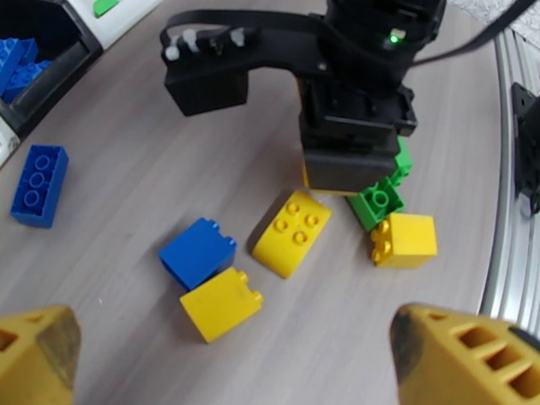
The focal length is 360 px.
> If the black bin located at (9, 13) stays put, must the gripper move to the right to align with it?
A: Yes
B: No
B
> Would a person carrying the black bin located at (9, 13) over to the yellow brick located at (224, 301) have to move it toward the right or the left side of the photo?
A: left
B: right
B
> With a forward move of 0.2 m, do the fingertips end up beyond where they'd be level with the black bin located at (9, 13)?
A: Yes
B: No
B
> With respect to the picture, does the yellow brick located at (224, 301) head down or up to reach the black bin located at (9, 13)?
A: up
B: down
A
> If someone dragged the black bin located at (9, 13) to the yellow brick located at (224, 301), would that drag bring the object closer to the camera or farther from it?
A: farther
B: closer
B
